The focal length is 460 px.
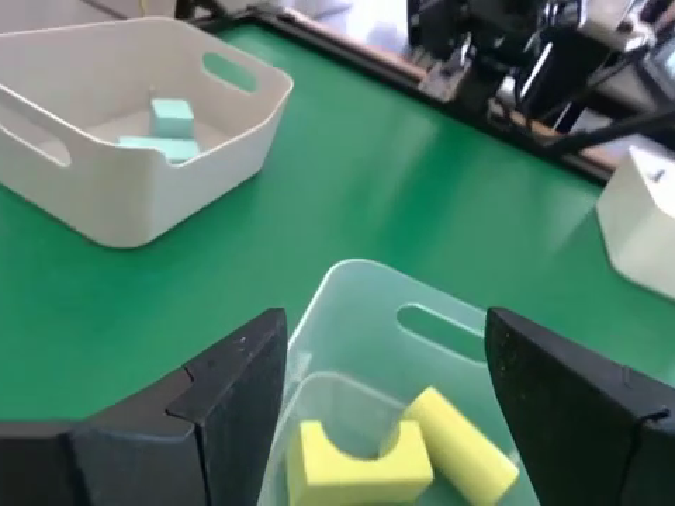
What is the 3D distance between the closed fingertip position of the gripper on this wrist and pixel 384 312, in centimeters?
13.7

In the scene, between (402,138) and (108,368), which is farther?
(402,138)

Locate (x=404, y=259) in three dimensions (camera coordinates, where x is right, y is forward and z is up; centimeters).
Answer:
(5.6, 38.1, -0.5)

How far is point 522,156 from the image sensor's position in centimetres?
64.6

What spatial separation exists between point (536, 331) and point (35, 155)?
0.286 m

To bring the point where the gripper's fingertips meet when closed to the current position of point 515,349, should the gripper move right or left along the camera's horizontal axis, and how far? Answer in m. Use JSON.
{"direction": "right", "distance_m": 0.024}

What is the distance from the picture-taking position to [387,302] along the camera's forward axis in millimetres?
240

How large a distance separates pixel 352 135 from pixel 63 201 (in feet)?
1.071

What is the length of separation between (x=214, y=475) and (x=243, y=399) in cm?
1.3

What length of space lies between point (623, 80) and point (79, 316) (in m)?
1.220

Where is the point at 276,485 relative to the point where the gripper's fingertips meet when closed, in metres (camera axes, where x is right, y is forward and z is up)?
(-0.041, 0.104, -0.090)

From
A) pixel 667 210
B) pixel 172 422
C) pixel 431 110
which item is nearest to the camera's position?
pixel 172 422

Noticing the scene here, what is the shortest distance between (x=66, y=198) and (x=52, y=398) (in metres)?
0.123

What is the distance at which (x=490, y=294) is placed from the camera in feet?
1.250

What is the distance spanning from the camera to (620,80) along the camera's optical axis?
1044 millimetres

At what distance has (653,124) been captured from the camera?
0.612 meters

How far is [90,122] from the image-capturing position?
0.377 metres

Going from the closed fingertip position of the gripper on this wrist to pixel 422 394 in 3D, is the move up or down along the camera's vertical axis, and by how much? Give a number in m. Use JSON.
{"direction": "down", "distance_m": 0.056}

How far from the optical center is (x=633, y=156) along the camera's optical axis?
514 mm

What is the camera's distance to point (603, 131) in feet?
2.095

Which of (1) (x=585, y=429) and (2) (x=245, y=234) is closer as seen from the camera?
(1) (x=585, y=429)

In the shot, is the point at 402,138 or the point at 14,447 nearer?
the point at 14,447

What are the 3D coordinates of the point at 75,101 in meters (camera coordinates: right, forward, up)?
(-0.204, 0.355, 0.118)

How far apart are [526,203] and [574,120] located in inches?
24.64

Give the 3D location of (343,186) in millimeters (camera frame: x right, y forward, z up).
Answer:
(6, 440, 64)

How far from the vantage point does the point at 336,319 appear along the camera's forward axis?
25.5cm

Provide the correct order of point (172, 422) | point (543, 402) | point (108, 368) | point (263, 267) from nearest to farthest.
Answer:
point (172, 422)
point (543, 402)
point (108, 368)
point (263, 267)
